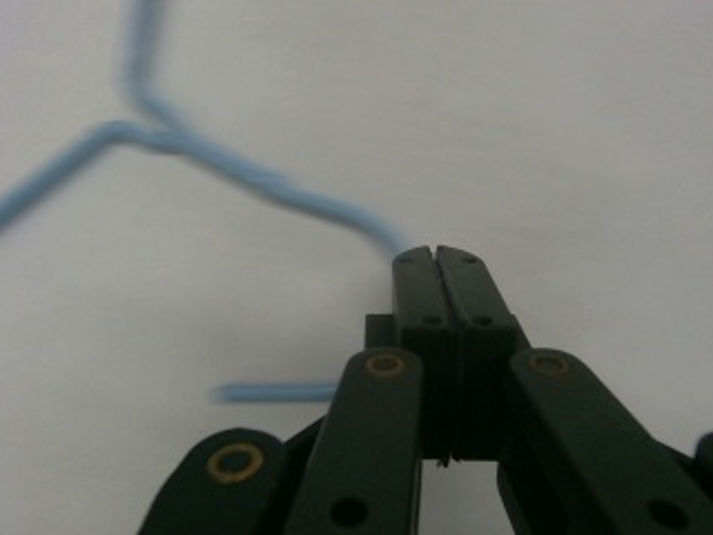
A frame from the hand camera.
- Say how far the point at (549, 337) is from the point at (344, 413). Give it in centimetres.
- 7.5cm
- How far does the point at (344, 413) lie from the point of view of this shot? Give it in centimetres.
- 6.3cm
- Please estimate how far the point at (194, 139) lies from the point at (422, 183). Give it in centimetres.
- 6.4cm
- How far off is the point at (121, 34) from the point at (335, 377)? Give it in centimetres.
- 11.6cm
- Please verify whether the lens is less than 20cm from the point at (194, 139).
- yep
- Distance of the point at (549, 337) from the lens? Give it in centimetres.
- 11.9cm
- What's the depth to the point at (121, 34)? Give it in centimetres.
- 14.4cm
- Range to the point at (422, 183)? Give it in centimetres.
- 12.7cm
